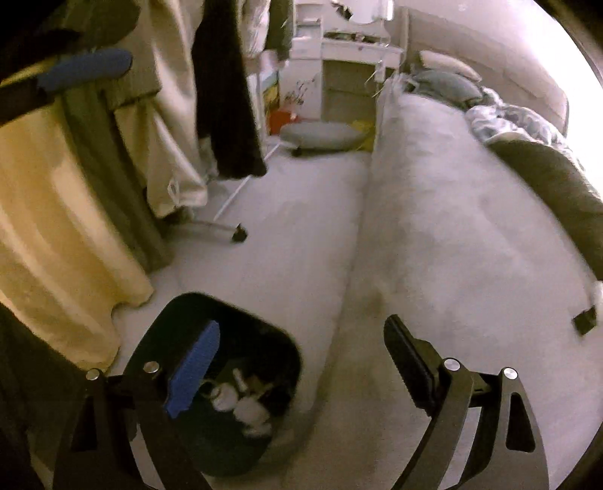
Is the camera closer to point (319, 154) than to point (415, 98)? No
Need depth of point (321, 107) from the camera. Depth: 132.4 cm.
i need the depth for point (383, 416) It's roughly 11.2 cm from the lens.
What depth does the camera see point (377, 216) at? Its depth is about 38.7 cm.
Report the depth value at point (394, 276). I'd say 20.0 cm.
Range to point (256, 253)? 72.8 cm.
